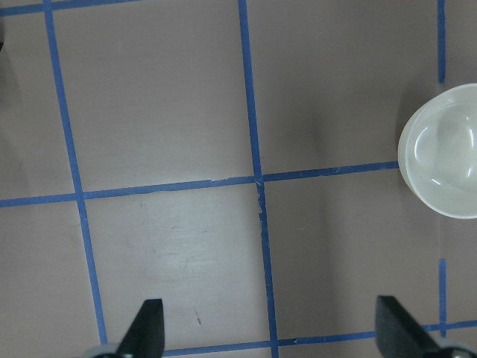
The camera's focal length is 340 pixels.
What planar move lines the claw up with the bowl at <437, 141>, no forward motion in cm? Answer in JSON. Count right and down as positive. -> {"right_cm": 24.1, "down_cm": -7.7}
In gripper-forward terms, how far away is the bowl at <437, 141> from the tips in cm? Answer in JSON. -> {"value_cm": 29.0}
